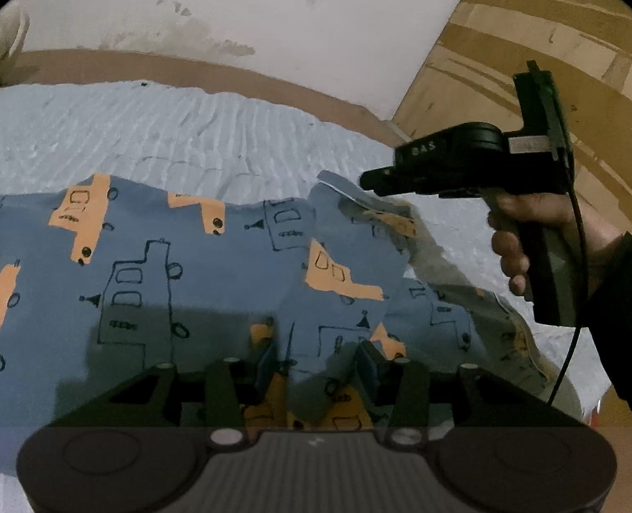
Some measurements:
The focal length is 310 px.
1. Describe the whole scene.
A patterned cloth lies rumpled on a white, wrinkled surface next to a pale wall. On the right, a hand holds a black device with a cable, and a dark two-fingered gripper reaches in from the bottom. Brown, wood-toned material shows at the upper right.
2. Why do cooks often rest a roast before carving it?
Resting helps the meat hold on to more of its juices when it is cut.
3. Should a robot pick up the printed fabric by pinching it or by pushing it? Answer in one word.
Pinching
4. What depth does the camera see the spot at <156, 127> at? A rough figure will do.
0.33 metres
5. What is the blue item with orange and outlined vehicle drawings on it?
It is a piece of soft fabric printed with cartoon vehicles.
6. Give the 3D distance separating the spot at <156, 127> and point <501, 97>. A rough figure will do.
1.03 metres
